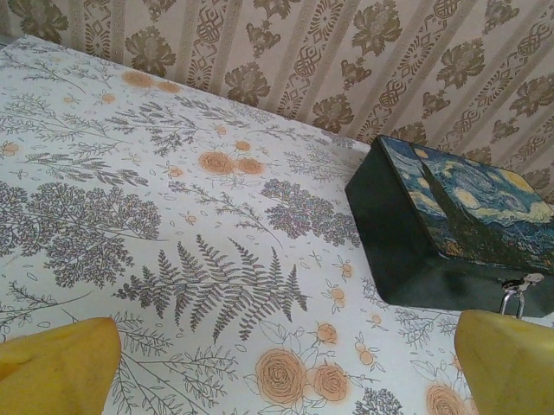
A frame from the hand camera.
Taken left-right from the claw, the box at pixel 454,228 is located 6.3 inches right.
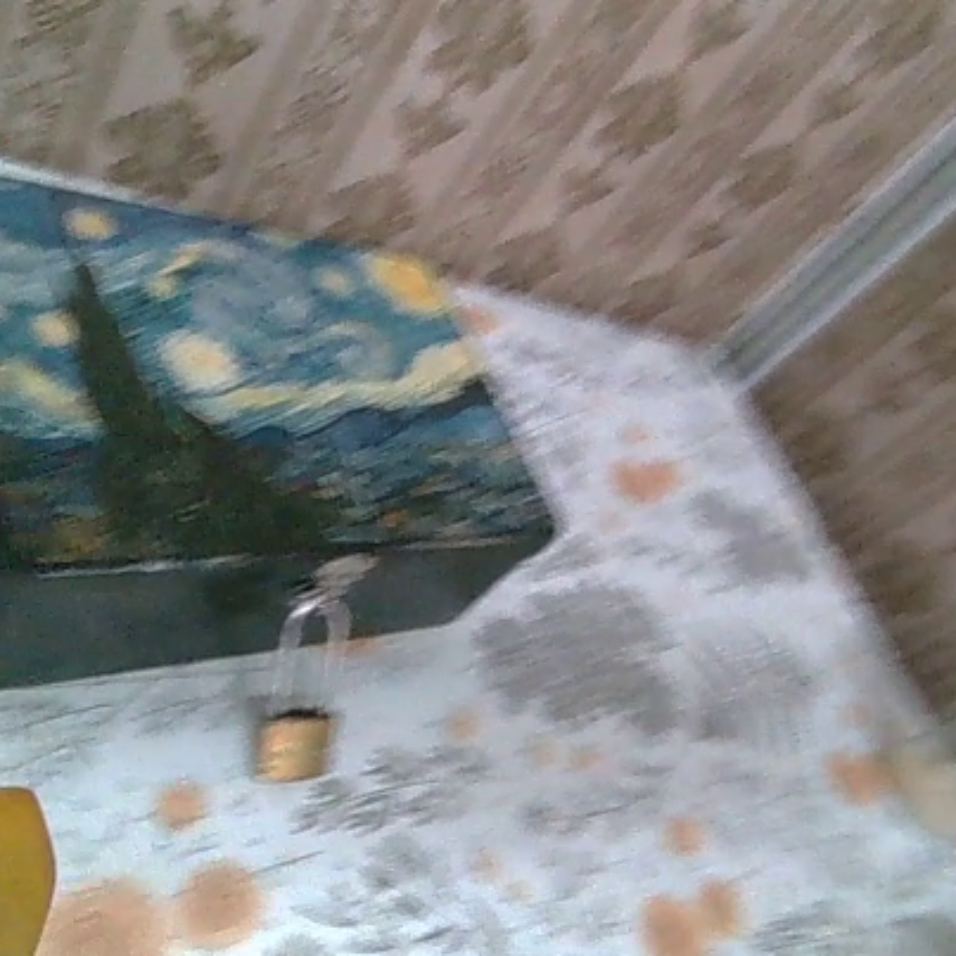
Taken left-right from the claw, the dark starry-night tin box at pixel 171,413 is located 4.6 inches left.
